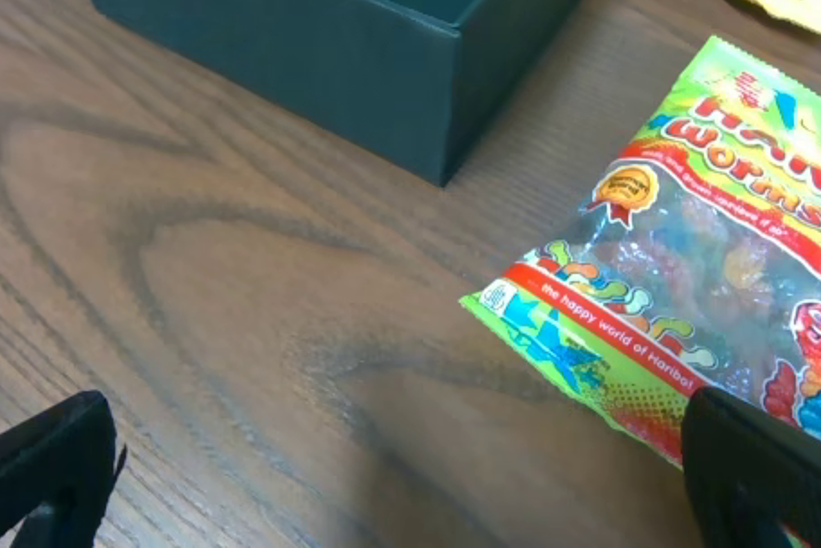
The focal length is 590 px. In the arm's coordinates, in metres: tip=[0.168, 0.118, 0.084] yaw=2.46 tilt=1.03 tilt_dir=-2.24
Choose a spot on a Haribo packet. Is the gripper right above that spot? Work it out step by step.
Haribo packet: pixel (751, 271)
Where the gripper would land: (391, 519)
Error right in the image ~ 0.123 m
Error up in the image ~ 0.075 m
Image right, in the arm's axes = (cos(yaw), sin(yaw)) = (cos(2.46), sin(2.46)) = (-0.777, 0.630)
Image up, in the arm's axes = (-sin(yaw), cos(yaw)) = (-0.630, -0.777)
Move = error right * image right + error up * image up = 0.123 * (-0.777, 0.630) + 0.075 * (-0.630, -0.777) = (-0.143, 0.019) m
New position = tip + move = (0.168, 0.118) + (-0.143, 0.019) = (0.025, 0.137) m
Length of the move = sqrt((-0.143)**2 + 0.019**2) = 0.144 m
Lined up (within 0.02 m)? 0.144 >= 0.02, so no
